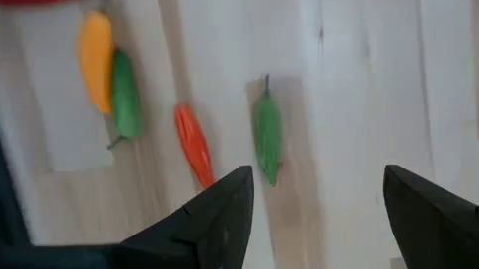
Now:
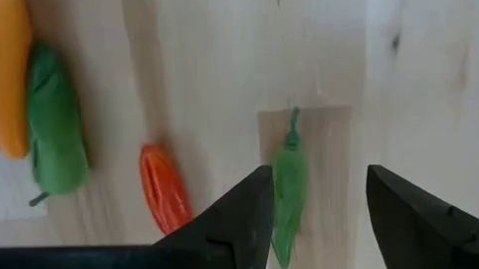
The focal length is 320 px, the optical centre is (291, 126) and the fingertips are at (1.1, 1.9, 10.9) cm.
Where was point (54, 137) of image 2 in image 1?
[127, 104]
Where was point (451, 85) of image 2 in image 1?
[361, 57]
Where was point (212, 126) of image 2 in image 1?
[217, 91]
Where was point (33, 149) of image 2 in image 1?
[115, 113]
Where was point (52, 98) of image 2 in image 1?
[125, 80]
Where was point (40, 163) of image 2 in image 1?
[120, 120]
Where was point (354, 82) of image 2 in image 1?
[300, 58]
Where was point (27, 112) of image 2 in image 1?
[111, 90]
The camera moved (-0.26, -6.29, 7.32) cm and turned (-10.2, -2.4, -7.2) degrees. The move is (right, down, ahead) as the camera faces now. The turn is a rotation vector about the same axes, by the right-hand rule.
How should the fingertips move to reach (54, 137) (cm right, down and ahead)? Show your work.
In image 1: (127, 104)
Lens distortion: small
With the camera's turn undone = (127, 104) rotated by (10.2, 2.4, 7.2) degrees = (146, 26)
Shift in y = 26 - 137 = -111 px
Pixels from centre = 26 - 126 = -100 px
Depth = (focal length * move down - pixels from centre * move ahead) / shift = (320 * (-6.29) - (-100) * 7.32) / (-111) = (-2012.8 - (-732)) / (-111) = -1280.8 / (-111) = 11.5 cm
Right of the camera = (x - centre x) * depth / focal length = (54 - 291) * 11.5 / 320 = -8.5 cm
Down from the camera = (y - centre y) * depth / focal length = (137 - 126) * 11.5 / 320 = 0.4 cm
Offset = (right, down, depth) - fingertips = (-8.5, 0.4, 11.5) - (1.1, 1.9, 10.9) = (-9.6, -1.5, 0.6) cm
Would closing now pinch that exact spot? no
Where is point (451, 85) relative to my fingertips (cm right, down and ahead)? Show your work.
In image 1: (361, 57)
Lens distortion: small
With the camera's turn undone = (361, 57) rotated by (10.2, 2.4, 7.2) degrees = (392, 4)
Shift in y = 4 - 85 = -81 px
Pixels from centre = 4 - 126 = -122 px
Depth = (focal length * move down - pixels from centre * move ahead) / shift = (320 * (-6.29) - (-122) * 7.32) / (-81) = (-2012.8 - (-893.04)) / (-81) = -1119.76 / (-81) = 13.8 cm
Right of the camera = (x - centre x) * depth / focal length = (451 - 291) * 13.8 / 320 = 6.9 cm
Down from the camera = (y - centre y) * depth / focal length = (85 - 126) * 13.8 / 320 = -1.8 cm
Offset = (right, down, depth) - fingertips = (6.9, -1.8, 13.8) - (1.1, 1.9, 10.9) = (5.8, -3.7, 2.9) cm
Would closing now pinch that exact spot? no
